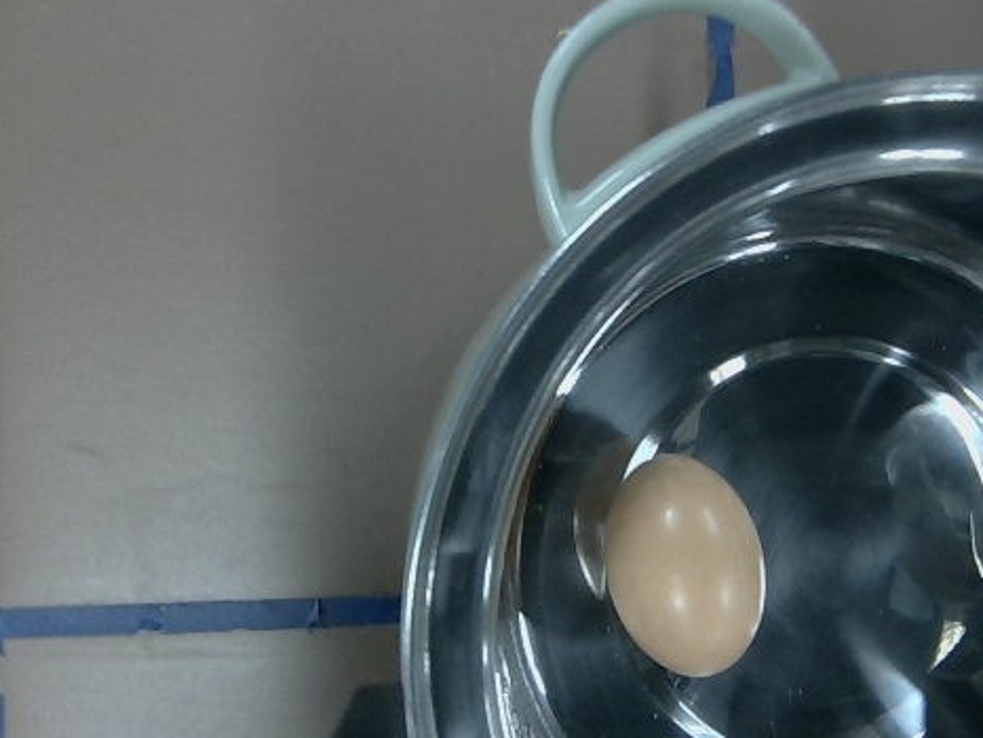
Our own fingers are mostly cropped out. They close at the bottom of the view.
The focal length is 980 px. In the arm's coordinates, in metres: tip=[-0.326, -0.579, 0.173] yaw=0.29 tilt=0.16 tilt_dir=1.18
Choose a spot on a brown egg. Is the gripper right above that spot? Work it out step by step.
Brown egg: pixel (682, 547)
Where the gripper would land: (582, 573)
Error right in the picture ≈ 0.026 m
Error up in the picture ≈ 0.010 m
Picture right, in the arm's axes = (cos(yaw), sin(yaw)) = (cos(0.29), sin(0.29)) = (0.958, 0.286)
Picture up, in the arm's axes = (-sin(yaw), cos(yaw)) = (-0.286, 0.958)
Move = error right * picture right + error up * picture up = 0.026 * (0.958, 0.286) + 0.010 * (-0.286, 0.958) = (0.022, 0.017) m
Target = tip + move = (-0.326, -0.579) + (0.022, 0.017) = (-0.304, -0.562) m
Length of the move = sqrt(0.022^2 + 0.017^2) = 0.028 m
Lined up (within 0.02 m)? 0.028 >= 0.02, so no
